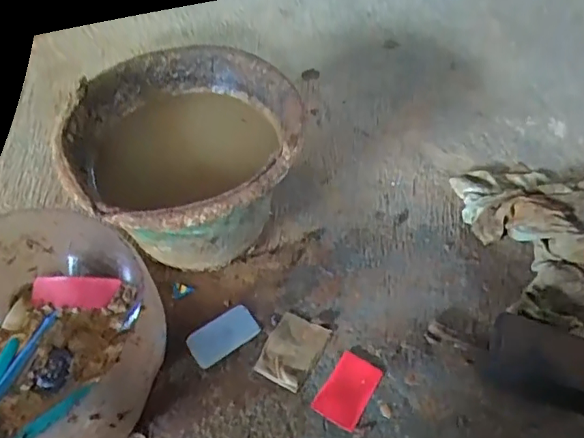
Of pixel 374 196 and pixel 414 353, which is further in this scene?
pixel 374 196

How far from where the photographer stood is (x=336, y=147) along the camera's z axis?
31.06 inches

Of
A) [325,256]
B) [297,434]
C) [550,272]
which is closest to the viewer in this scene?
[297,434]

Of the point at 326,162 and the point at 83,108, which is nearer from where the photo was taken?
the point at 83,108

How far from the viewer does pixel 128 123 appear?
0.65m

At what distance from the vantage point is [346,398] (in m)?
0.54

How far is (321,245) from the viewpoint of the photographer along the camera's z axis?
2.184ft

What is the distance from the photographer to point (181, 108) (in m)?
0.67

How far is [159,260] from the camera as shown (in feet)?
2.12

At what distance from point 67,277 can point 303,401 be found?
293 mm

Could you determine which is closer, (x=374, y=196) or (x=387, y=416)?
(x=387, y=416)

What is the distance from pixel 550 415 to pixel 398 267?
21.9cm

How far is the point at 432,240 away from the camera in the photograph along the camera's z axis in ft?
2.20

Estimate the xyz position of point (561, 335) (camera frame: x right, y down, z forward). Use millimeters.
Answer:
(259, 112, 517)

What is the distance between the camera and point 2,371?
21.58 inches

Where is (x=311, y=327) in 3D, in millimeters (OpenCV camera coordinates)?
(21, 119, 592)

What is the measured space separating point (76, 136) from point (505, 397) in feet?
1.72

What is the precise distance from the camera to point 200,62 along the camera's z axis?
661mm

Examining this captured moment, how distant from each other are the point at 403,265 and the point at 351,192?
0.412ft

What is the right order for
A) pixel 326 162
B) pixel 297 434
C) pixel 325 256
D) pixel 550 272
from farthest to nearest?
pixel 326 162 → pixel 325 256 → pixel 550 272 → pixel 297 434

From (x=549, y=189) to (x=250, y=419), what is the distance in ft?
1.47

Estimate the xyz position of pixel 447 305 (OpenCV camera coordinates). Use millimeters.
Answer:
(176, 98, 612)

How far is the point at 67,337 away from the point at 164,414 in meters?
0.14
